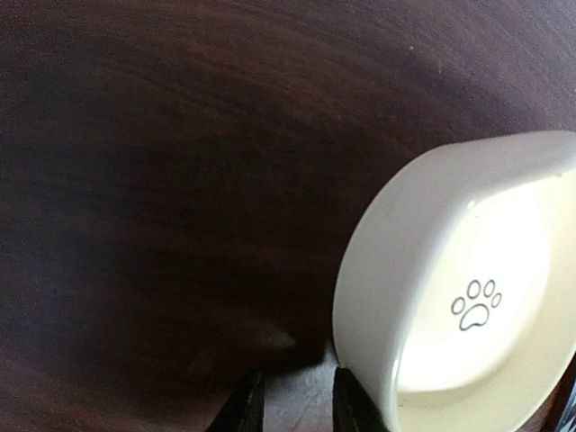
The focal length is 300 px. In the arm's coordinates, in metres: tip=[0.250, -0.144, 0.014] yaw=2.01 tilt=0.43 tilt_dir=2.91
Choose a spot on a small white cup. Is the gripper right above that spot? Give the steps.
Small white cup: at (454, 301)
Going straight down, the gripper lands at: (294, 371)
Error right in the image ≈ 0.059 m
Error up in the image ≈ 0.023 m
Image right, in the arm's axes = (cos(yaw), sin(yaw)) = (cos(2.01), sin(2.01)) = (-0.425, 0.905)
Image up, in the arm's axes = (-sin(yaw), cos(yaw)) = (-0.905, -0.425)
Move = error right * image right + error up * image up = 0.059 * (-0.425, 0.905) + 0.023 * (-0.905, -0.425) = (-0.046, 0.044) m
New position = tip + move = (0.250, -0.144) + (-0.046, 0.044) = (0.204, -0.100) m
Length of the move = sqrt((-0.046)^2 + 0.044^2) = 0.064 m
Lined up (within 0.02 m)? 0.064 >= 0.02, so no
